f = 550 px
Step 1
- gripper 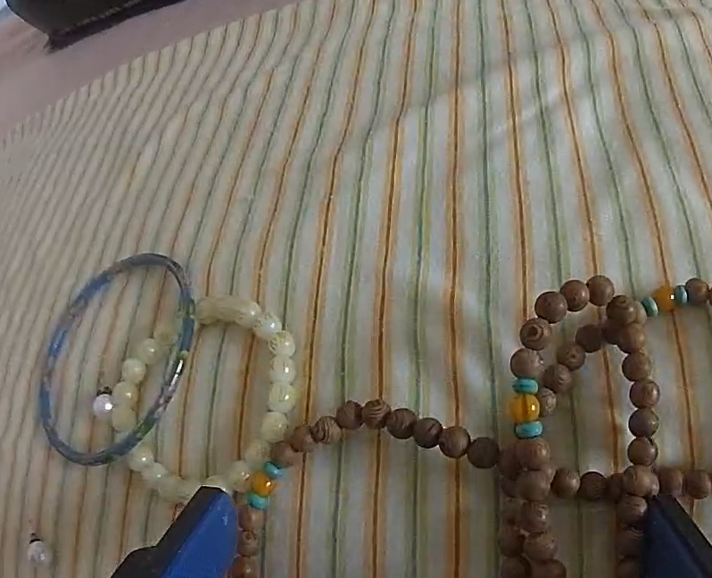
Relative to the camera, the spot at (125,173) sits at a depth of 8 in.
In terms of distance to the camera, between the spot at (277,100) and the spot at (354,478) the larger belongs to the spot at (277,100).
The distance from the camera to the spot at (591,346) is 5 in.
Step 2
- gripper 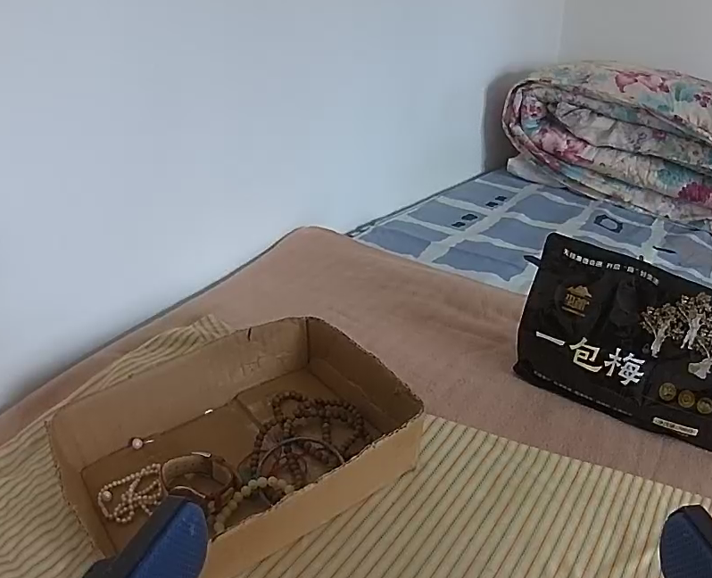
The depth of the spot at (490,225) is 38 in.
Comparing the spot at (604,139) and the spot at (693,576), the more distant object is the spot at (604,139).
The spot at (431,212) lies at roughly 40 in from the camera.
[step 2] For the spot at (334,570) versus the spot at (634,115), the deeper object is the spot at (634,115).
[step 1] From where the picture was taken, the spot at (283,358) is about 6 in away.
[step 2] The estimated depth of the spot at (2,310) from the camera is 18 in.
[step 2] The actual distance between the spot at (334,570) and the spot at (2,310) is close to 16 in.
